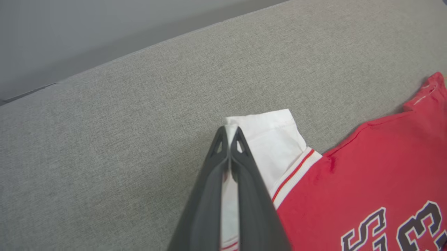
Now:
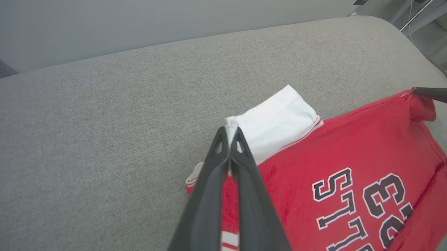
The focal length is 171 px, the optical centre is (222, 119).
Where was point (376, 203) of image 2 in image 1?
[410, 242]
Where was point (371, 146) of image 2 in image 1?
[408, 171]
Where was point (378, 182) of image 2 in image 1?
[414, 216]
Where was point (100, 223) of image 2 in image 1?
out of view
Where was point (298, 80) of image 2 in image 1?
[319, 92]
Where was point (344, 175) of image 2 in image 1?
[377, 217]
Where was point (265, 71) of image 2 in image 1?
[275, 85]
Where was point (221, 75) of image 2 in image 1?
[216, 100]
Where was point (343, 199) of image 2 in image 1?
[374, 247]
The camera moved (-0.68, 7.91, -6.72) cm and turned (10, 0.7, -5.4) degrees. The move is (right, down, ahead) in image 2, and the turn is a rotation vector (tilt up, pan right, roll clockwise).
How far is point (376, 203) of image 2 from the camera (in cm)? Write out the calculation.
Same point in image 1: (410, 242)
Lens distortion: too large to triangulate
Depth: about 22.2 cm
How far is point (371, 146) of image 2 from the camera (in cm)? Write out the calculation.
Same point in image 1: (408, 171)
Lens distortion: too large to triangulate
Depth: about 25.3 cm
